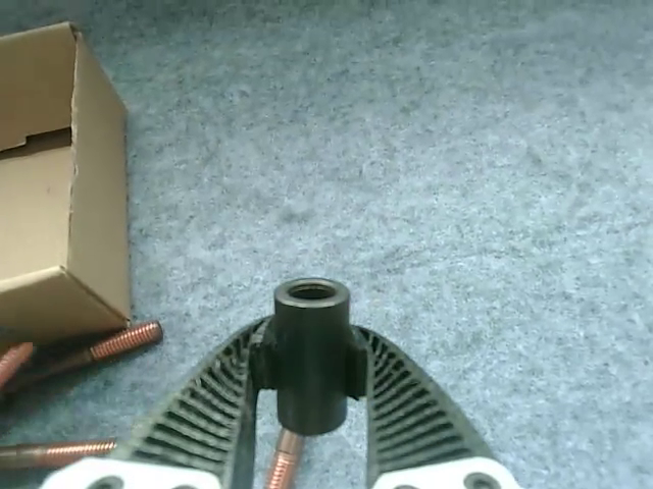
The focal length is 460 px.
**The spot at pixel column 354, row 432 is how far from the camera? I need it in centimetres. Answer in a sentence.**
The camera is 17.6 cm from the spot at pixel column 354, row 432.

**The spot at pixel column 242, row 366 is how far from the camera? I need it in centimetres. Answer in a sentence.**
The camera is 10.5 cm from the spot at pixel column 242, row 366.

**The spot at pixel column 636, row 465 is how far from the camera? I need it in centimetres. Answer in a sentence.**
The camera is 16.4 cm from the spot at pixel column 636, row 465.

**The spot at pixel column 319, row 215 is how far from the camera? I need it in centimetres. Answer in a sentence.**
The camera is 22.9 cm from the spot at pixel column 319, row 215.

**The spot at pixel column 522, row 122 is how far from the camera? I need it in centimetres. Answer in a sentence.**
The camera is 25.3 cm from the spot at pixel column 522, row 122.

